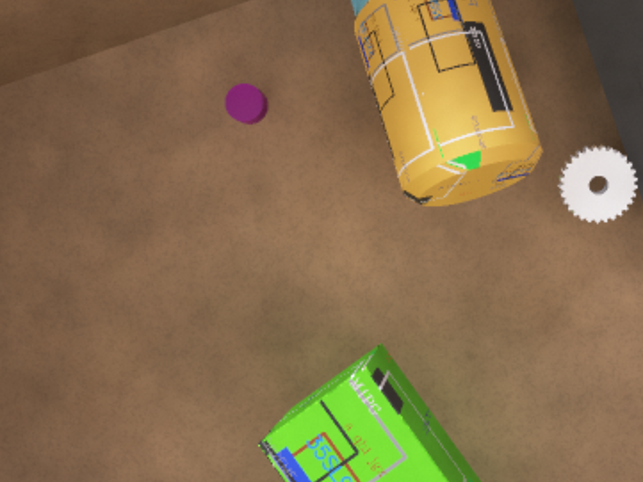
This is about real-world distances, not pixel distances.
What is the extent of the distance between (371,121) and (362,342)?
135mm

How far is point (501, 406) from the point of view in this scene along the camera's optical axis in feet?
1.447

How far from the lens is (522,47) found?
17.13 inches

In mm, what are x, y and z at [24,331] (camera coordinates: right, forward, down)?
(-177, 495, 55)

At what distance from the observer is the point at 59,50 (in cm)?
46.5

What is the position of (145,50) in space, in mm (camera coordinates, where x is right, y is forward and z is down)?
(-105, 479, -118)

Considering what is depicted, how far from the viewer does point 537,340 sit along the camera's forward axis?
436 mm

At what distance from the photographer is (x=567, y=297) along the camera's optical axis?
1.419 feet

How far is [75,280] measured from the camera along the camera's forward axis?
0.489 m

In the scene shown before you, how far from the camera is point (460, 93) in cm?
34.3

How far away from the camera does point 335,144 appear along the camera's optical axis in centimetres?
45.7

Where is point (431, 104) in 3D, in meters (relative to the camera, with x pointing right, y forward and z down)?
(0.052, 0.346, -0.065)

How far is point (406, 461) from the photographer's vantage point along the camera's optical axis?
37.5 cm
